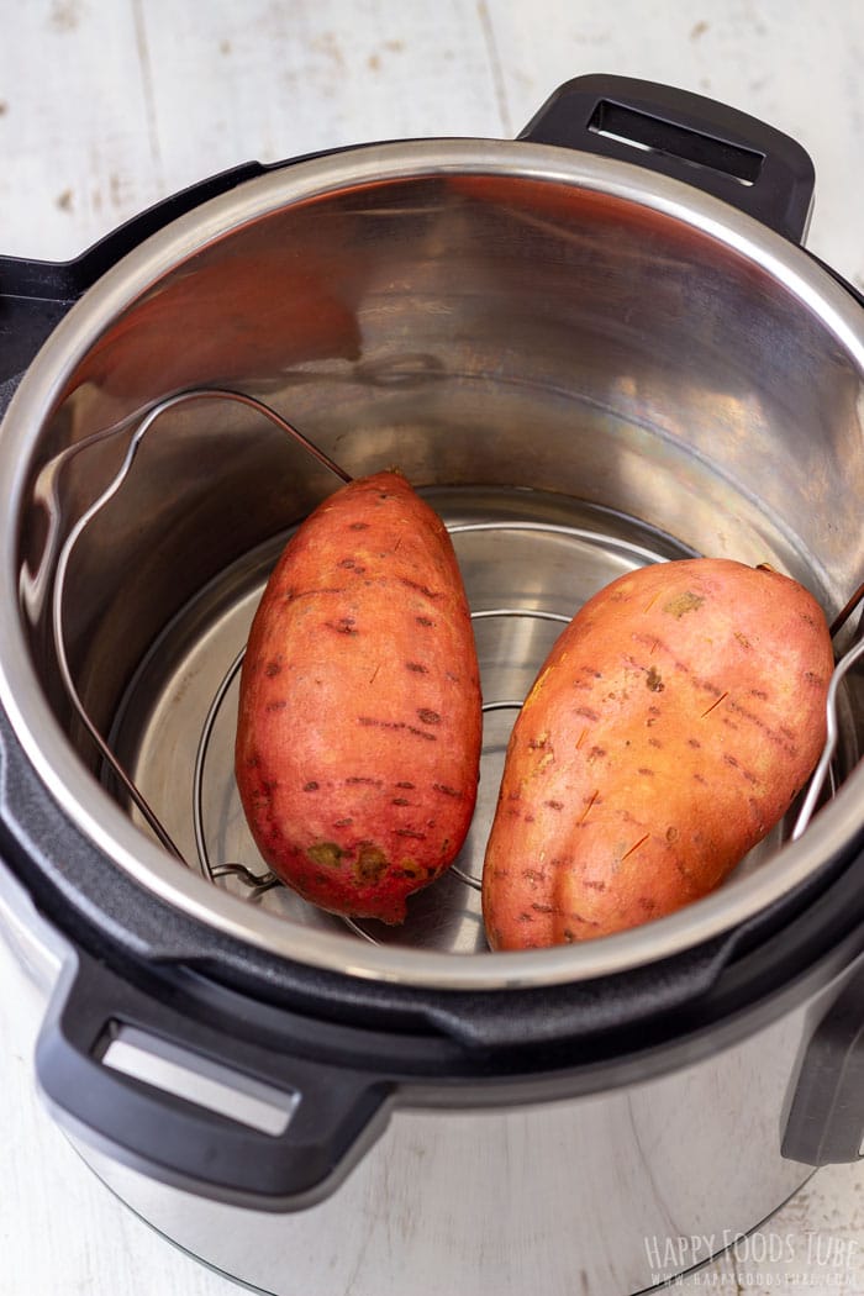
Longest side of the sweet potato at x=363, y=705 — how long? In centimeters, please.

That's around 13.2cm.

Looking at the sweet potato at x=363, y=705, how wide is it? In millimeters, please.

Looks like 72mm.

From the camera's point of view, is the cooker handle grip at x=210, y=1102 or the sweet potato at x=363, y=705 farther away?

The sweet potato is further away.

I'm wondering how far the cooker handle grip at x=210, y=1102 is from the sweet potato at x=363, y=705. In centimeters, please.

Close to 13.5cm.

